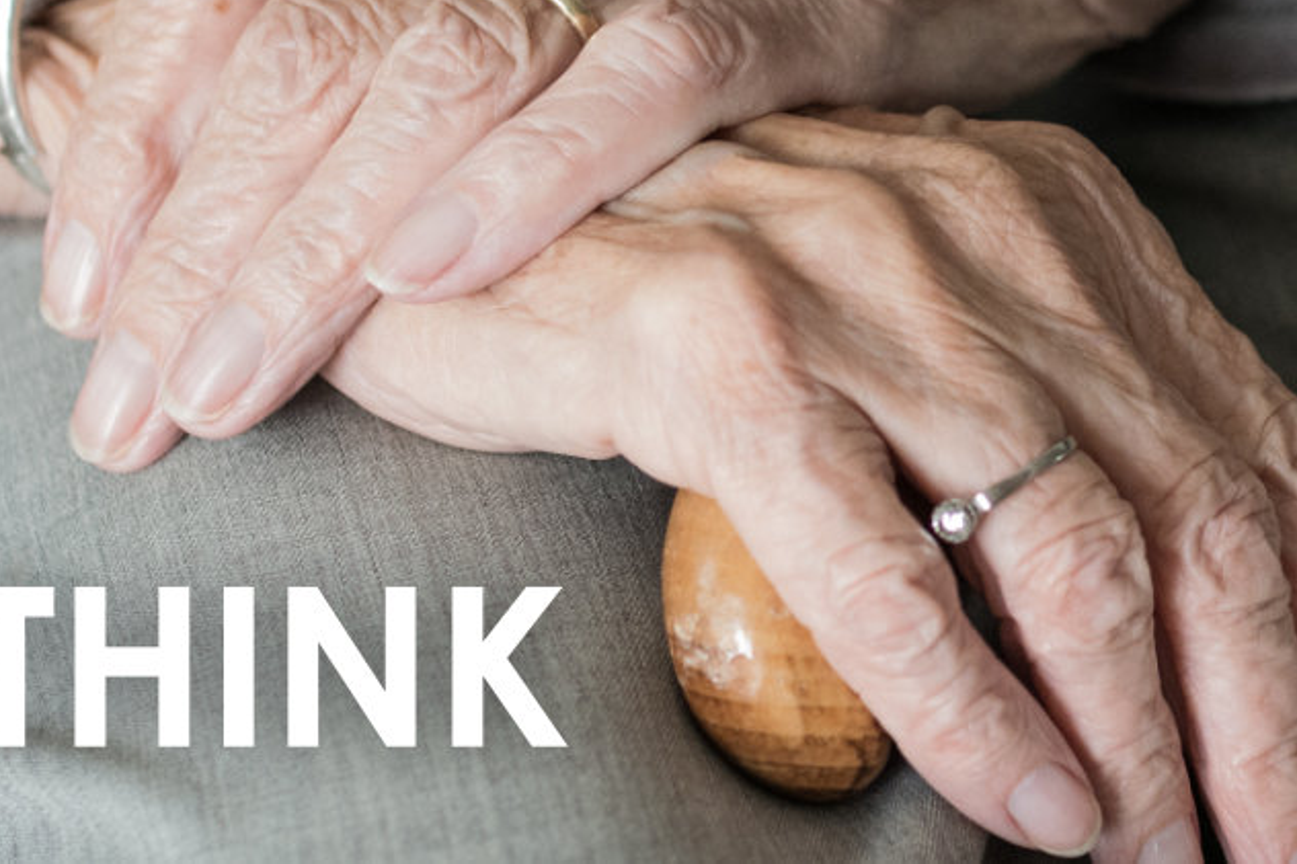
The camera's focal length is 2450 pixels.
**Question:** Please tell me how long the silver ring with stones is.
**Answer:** I'd say 0.8 in.

